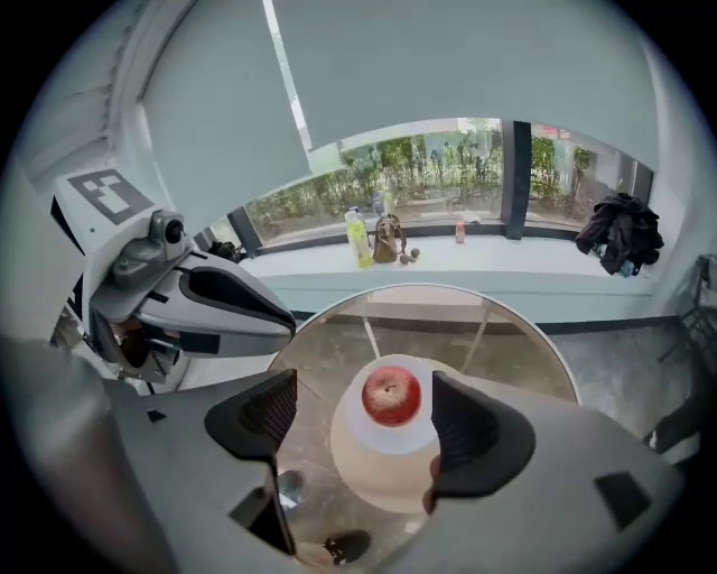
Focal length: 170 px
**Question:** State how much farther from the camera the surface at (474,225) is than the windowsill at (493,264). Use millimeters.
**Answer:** Around 173 mm, I think.

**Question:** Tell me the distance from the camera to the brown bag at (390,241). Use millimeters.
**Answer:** 645 mm or so.

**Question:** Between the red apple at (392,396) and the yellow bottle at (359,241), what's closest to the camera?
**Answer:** Pretty sure it's the red apple.

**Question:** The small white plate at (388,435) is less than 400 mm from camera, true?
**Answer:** Yes

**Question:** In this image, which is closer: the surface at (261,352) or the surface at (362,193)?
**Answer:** The surface at (261,352) is nearer the lens.

